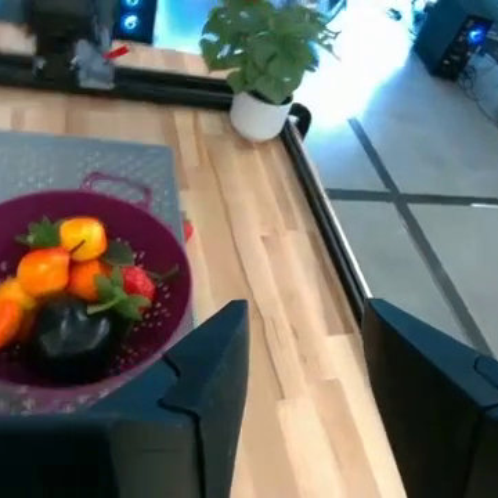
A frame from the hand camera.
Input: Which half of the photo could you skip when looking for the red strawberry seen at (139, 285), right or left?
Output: right
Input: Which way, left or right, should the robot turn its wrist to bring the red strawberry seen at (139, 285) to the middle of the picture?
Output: left
